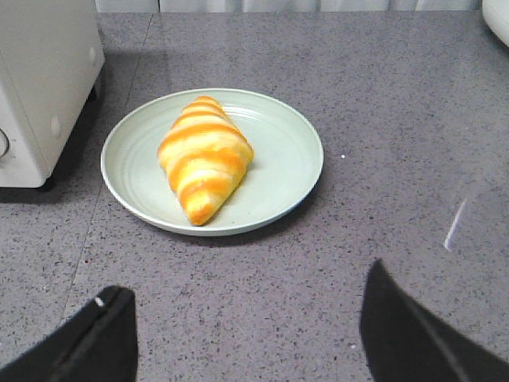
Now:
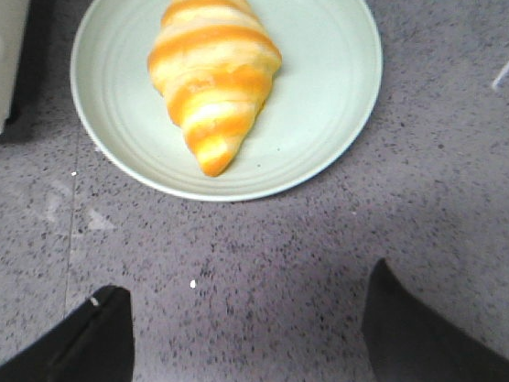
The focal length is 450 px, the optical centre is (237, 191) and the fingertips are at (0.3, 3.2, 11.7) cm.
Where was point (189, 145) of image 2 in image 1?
[181, 201]
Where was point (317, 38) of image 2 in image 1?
[280, 150]
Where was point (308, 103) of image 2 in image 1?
[272, 186]
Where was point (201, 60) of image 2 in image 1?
[196, 142]
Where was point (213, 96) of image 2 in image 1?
[202, 165]
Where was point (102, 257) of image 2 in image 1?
[100, 280]
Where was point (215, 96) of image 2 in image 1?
[204, 165]
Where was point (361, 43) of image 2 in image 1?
[309, 150]
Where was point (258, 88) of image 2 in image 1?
[235, 166]
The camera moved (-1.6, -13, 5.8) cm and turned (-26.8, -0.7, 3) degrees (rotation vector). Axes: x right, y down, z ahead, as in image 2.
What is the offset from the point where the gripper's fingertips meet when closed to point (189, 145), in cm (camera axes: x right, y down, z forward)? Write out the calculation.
In image 1: (181, 201)
Lens distortion: small
Without the rotation = (181, 201) rotated by (26.8, 0.7, -3) degrees = (176, -20)
Shift in y = -20 − 145 = -165 px
Pixels from centre = -20 − 191 = -211 px
Depth = (focal length × move down − pixels from centre × move ahead) / shift = (450 × (-13) − (-211) × 5.8) / (-165) = (-5850 − (-1223.8)) / (-165) = -4626.2 / (-165) = 28.0 cm
Right of the camera = (x − centre x) × depth / focal length = (189 − 237) × 28.0 / 450 = -3.0 cm
Down from the camera = (y − centre y) × depth / focal length = (145 − 191) × 28.0 / 450 = -2.9 cm
Offset = (right, down, depth) − fingertips = (-3.0, -2.9, 28.0) − (0.3, 3.2, 11.7) = (-3.3, -6.1, 16.3) cm
Would closing now pinch that exact spot? no
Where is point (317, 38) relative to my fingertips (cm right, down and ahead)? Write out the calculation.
In image 1: (280, 150)
Lens distortion: small
Without the rotation = (280, 150) rotated by (26.8, 0.7, -3) degrees = (285, -93)
Shift in y = -93 − 38 = -131 px
Pixels from centre = -93 − 191 = -284 px
Depth = (focal length × move down − pixels from centre × move ahead) / shift = (450 × (-13) − (-284) × 5.8) / (-131) = (-5850 − (-1647.2)) / (-131) = -4202.8 / (-131) = 32.1 cm
Right of the camera = (x − centre x) × depth / focal length = (317 − 237) × 32.1 / 450 = 5.7 cm
Down from the camera = (y − centre y) × depth / focal length = (38 − 191) × 32.1 / 450 = -10.9 cm
Offset = (right, down, depth) − fingertips = (5.7, -10.9, 32.1) − (0.3, 3.2, 11.7) = (5.4, -14.1, 20.4) cm
Would closing now pinch that exact spot? no
